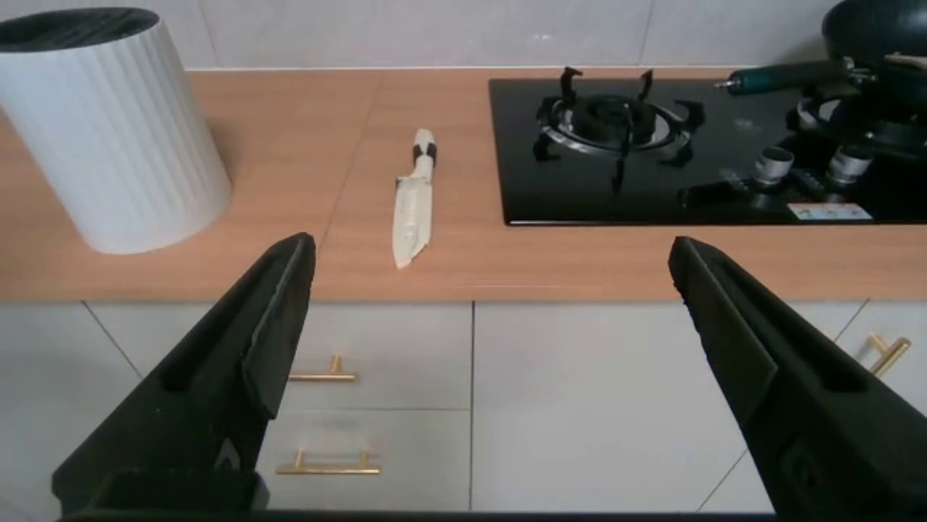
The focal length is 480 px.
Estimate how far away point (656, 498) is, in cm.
78.9
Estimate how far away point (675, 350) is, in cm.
48.2
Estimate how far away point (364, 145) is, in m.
0.617
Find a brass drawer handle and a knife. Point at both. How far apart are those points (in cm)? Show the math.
Brass drawer handle: at (297, 469), depth ≈ 65.9 cm
Knife: at (413, 186), depth ≈ 51.5 cm
Offset in the image plane ≈ 41.0 cm
Depth offset = 65.9 - 51.5 = 14.4 cm
Distance = √(offset in the image plane² + depth offset²) = √(41.0² + 14.4²) = 43.5 cm
